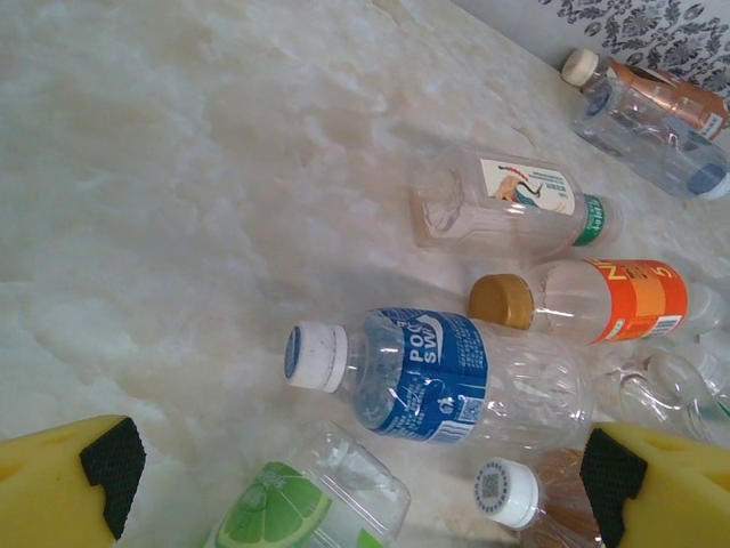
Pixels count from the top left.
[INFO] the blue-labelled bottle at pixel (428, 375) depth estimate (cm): 19.8
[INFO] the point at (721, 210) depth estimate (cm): 51.3
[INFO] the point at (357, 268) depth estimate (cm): 27.4
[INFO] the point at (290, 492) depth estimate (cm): 16.2
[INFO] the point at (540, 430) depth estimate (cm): 23.5
